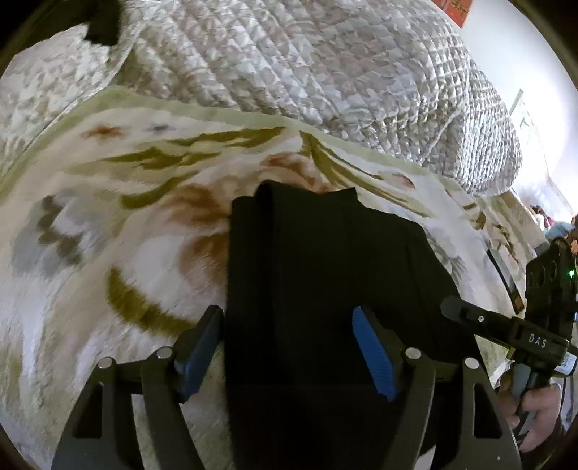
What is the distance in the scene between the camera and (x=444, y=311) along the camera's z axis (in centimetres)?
13.9

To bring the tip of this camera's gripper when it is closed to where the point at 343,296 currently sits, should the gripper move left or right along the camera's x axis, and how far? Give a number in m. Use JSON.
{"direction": "right", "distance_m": 0.034}

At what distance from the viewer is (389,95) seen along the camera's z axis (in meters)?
0.36

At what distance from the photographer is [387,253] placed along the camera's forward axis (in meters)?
0.16

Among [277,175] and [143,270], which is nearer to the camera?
[143,270]

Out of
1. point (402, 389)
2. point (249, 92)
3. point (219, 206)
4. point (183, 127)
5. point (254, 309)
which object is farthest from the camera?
point (249, 92)

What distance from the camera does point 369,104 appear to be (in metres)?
0.38

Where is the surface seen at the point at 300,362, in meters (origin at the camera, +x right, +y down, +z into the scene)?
(0.007, 0.056, 0.099)

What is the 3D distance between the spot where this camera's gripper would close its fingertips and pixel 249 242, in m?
0.05

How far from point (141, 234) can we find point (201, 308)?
0.07m

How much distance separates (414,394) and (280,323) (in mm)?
73

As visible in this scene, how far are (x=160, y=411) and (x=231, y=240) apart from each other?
11.4cm

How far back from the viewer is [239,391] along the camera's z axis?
0.297 ft

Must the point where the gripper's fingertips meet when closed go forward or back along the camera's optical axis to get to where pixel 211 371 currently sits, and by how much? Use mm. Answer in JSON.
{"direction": "back", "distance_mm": 36}

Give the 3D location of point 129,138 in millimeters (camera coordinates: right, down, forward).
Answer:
(-184, -130, 189)

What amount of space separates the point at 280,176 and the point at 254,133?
12.5 cm

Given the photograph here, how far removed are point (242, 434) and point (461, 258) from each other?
0.37 metres

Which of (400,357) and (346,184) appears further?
(346,184)

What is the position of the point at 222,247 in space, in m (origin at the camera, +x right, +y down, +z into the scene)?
(-0.045, -0.001, 0.153)

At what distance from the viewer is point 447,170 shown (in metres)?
0.54

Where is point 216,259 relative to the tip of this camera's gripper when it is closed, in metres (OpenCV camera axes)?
(-0.046, -0.027, 0.013)

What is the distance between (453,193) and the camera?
0.47 meters

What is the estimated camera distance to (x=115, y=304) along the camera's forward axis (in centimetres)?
9.7

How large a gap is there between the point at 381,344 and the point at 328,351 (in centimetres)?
3.5

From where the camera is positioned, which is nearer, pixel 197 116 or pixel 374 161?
pixel 197 116

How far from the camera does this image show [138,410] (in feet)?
0.22

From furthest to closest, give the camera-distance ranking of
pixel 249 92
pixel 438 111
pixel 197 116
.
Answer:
1. pixel 438 111
2. pixel 249 92
3. pixel 197 116
